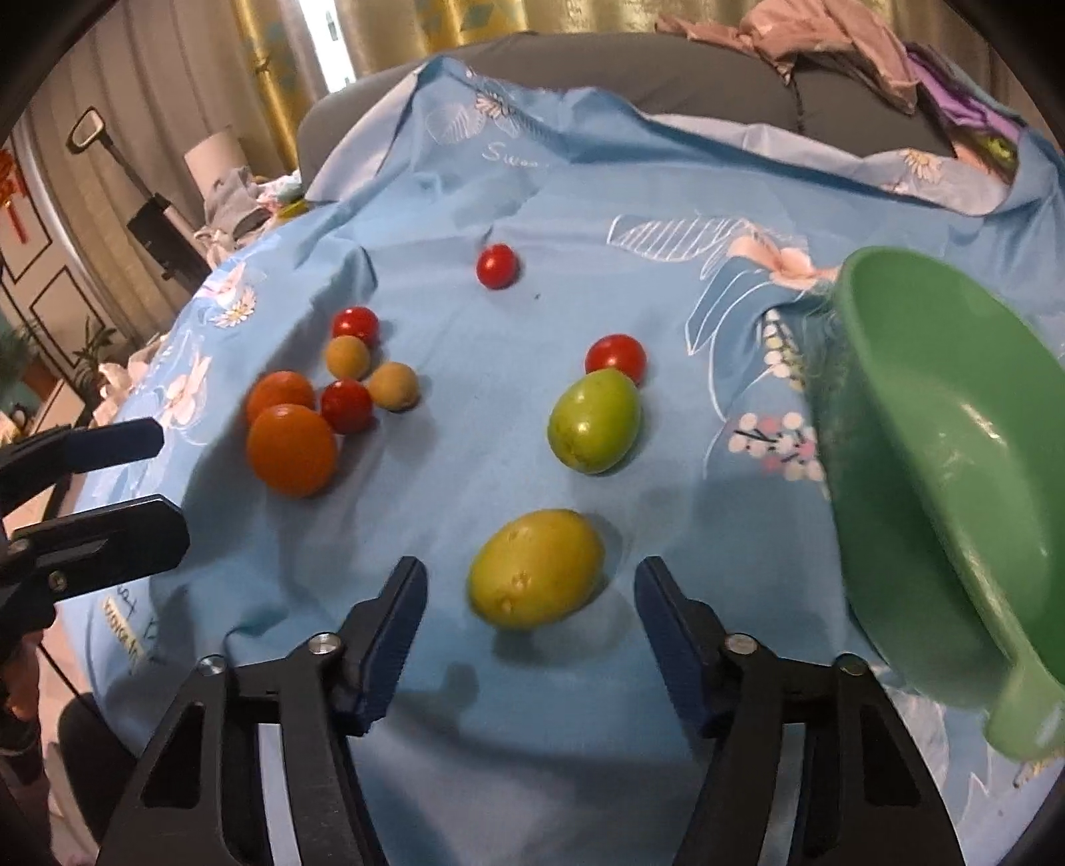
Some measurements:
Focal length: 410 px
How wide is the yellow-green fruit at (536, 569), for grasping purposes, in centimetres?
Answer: 4.6
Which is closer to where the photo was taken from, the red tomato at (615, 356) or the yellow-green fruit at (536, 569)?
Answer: yellow-green fruit
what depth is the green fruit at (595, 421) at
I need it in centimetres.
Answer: 14.9
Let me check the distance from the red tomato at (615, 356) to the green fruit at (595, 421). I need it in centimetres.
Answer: 4.4
